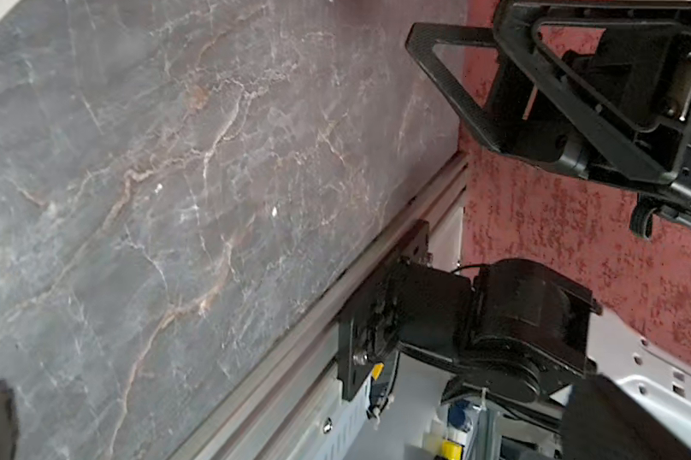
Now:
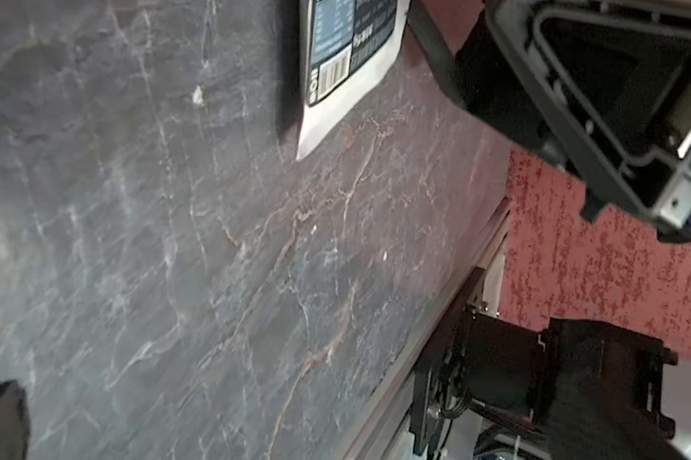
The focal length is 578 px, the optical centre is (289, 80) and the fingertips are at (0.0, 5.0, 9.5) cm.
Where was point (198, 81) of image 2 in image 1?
out of view
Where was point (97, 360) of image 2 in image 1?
out of view
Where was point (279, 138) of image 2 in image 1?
[88, 102]
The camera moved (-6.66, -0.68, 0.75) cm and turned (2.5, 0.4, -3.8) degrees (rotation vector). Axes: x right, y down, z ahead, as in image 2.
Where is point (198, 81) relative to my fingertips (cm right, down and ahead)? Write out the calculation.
Same point in image 1: out of view, so can't triangulate
Estimated depth: about 14.7 cm
Right of the camera = (x - centre x) * depth / focal length = (198 - 289) * 14.7 / 578 = -2.3 cm
Down from the camera = (y - centre y) * depth / focal length = (81 - 80) * 14.7 / 578 = 0.0 cm
Offset = (right, down, depth) - fingertips = (-2.3, 0.0, 14.7) - (0.0, 5.0, 9.5) = (-2.3, -5.0, 5.2) cm
Would closing now pinch that exact spot? no
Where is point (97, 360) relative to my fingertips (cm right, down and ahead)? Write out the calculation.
Same point in image 1: out of view, so can't triangulate
Estimated depth: about 12.8 cm
Right of the camera: about -4.3 cm
Down from the camera: about 5.8 cm
Offset = (right, down, depth) - fingertips = (-4.3, 5.8, 12.8) - (0.0, 5.0, 9.5) = (-4.3, 0.8, 3.3) cm
Would closing now pinch that exact spot? no
